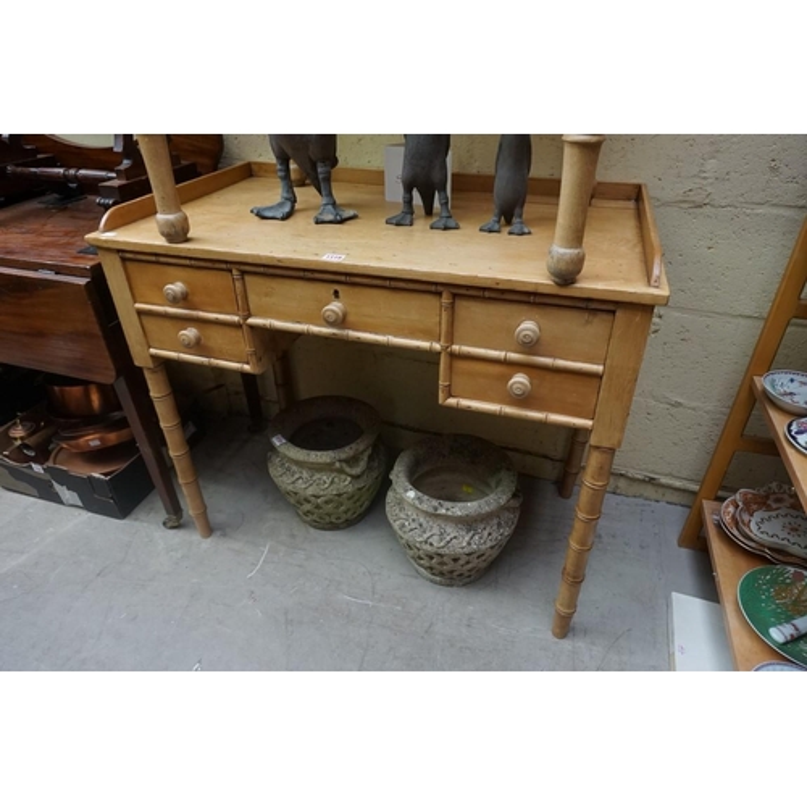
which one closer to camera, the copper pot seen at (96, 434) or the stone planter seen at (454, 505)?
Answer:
I'd say the stone planter.
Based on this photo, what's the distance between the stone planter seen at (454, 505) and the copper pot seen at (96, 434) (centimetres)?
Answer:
Around 100 cm.
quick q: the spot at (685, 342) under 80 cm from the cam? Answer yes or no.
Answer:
No
